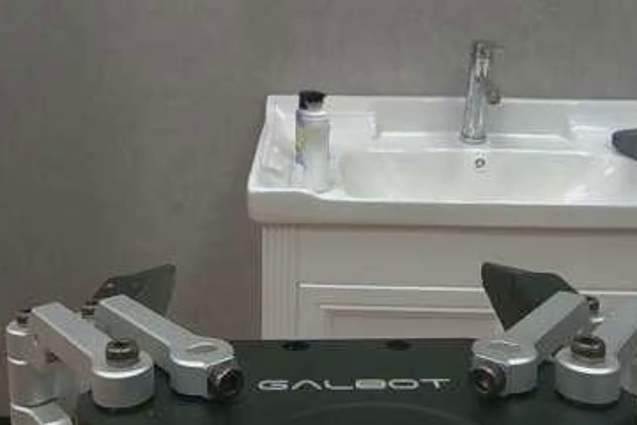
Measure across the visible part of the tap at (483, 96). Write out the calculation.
Real size ≈ 19.6 cm
Edges: (477, 145), (490, 41)
Size in pixels = √((490 - 477)² + (145 - 41)²) = 105 px
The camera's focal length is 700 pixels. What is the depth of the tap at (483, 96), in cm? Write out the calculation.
Depth = focal length · real size / size in pixels = 700 · 19.6 / 105 = 130.7 cm
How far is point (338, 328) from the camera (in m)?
0.995
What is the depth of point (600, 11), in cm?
132.4
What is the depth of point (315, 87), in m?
1.337
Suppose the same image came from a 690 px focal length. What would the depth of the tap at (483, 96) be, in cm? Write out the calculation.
Depth = focal length · real size / size in pixels = 690 · 19.6 / 105 = 128.8 cm
